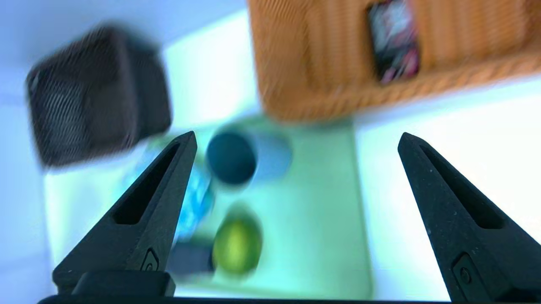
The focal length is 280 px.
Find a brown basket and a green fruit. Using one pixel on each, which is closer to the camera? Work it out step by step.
Brown basket: pixel (479, 34), depth ≈ 27.6 cm
Green fruit: pixel (237, 241), depth ≈ 36.0 cm
Comparison: 27.6 < 36.0
Answer: brown basket
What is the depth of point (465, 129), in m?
0.292
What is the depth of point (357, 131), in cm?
34.5
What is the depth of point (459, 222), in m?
0.077
